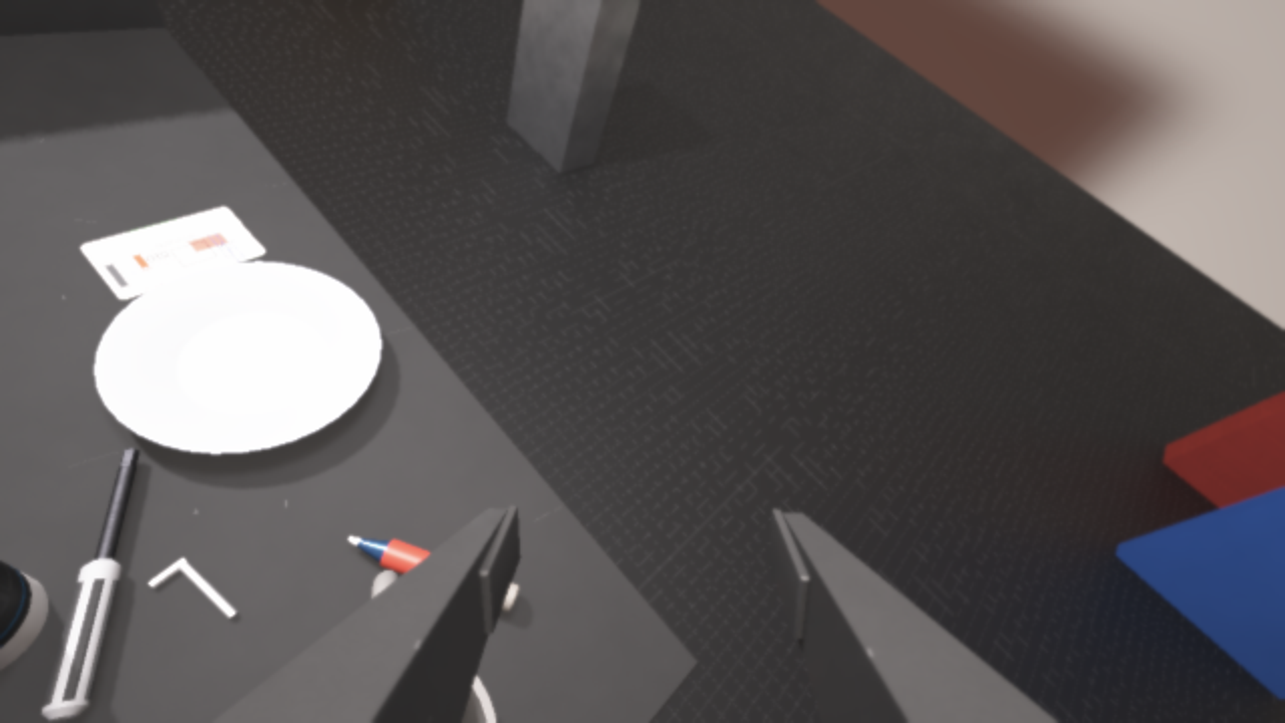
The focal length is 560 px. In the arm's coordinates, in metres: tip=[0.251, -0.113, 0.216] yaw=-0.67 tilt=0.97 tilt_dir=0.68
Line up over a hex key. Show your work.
Hex key: pixel (199, 585)
Where the gripper would land if it went straight down: (496, 696)
Offset right in the picture: about -0.151 m
Offset up in the picture: about 0.038 m
Picture right, in the arm's axes = (cos(yaw), sin(yaw)) = (cos(-0.67), sin(-0.67)) = (0.784, -0.621)
Picture up, in the arm's axes = (-sin(yaw), cos(yaw)) = (0.621, 0.784)
Move = offset right * picture right + offset up * picture up = -0.151 * (0.784, -0.621) + 0.038 * (0.621, 0.784) = (-0.095, 0.124) m
New position = tip + move = (0.251, -0.113) + (-0.095, 0.124) = (0.156, 0.011) m
Distance to move = sqrt((-0.095)^2 + 0.124^2) = 0.156 m
Lined up before the move (within 0.02 m)? 0.156 >= 0.02, so no
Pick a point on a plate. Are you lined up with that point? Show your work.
Plate: pixel (237, 358)
Where the gripper would land if it went straight down: (496, 696)
Offset right in the picture: about -0.189 m
Offset up in the picture: about 0.169 m
Picture right, in the arm's axes = (cos(yaw), sin(yaw)) = (cos(-0.67), sin(-0.67)) = (0.784, -0.621)
Picture up, in the arm's axes = (-sin(yaw), cos(yaw)) = (0.621, 0.784)
Move = offset right * picture right + offset up * picture up = -0.189 * (0.784, -0.621) + 0.169 * (0.621, 0.784) = (-0.043, 0.250) m
New position = tip + move = (0.251, -0.113) + (-0.043, 0.250) = (0.208, 0.137) m
Distance to move = sqrt((-0.043)^2 + 0.250^2) = 0.254 m
Lined up (within 0.02 m)? 0.254 >= 0.02, so no
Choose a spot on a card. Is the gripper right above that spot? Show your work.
Card: pixel (171, 252)
Where the gripper would land if it went straight down: (496, 696)
Offset right in the picture: about -0.261 m
Offset up in the picture: about 0.245 m
Picture right, in the arm's axes = (cos(yaw), sin(yaw)) = (cos(-0.67), sin(-0.67)) = (0.784, -0.621)
Picture up, in the arm's axes = (-sin(yaw), cos(yaw)) = (0.621, 0.784)
Move = offset right * picture right + offset up * picture up = -0.261 * (0.784, -0.621) + 0.245 * (0.621, 0.784) = (-0.052, 0.354) m
New position = tip + move = (0.251, -0.113) + (-0.052, 0.354) = (0.199, 0.241) m
Distance to move = sqrt((-0.052)^2 + 0.354^2) = 0.358 m
Lined up (within 0.02 m)? 0.358 >= 0.02, so no
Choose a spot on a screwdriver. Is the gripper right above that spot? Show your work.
Screwdriver: pixel (91, 609)
Where the gripper would land if it went straight down: (496, 696)
Offset right in the picture: about -0.183 m
Offset up in the picture: about 0.022 m
Picture right, in the arm's axes = (cos(yaw), sin(yaw)) = (cos(-0.67), sin(-0.67)) = (0.784, -0.621)
Picture up, in the arm's axes = (-sin(yaw), cos(yaw)) = (0.621, 0.784)
Move = offset right * picture right + offset up * picture up = -0.183 * (0.784, -0.621) + 0.022 * (0.621, 0.784) = (-0.130, 0.131) m
New position = tip + move = (0.251, -0.113) + (-0.130, 0.131) = (0.121, 0.018) m
Distance to move = sqrt((-0.130)^2 + 0.131^2) = 0.185 m
Lined up (within 0.02 m)? 0.185 >= 0.02, so no
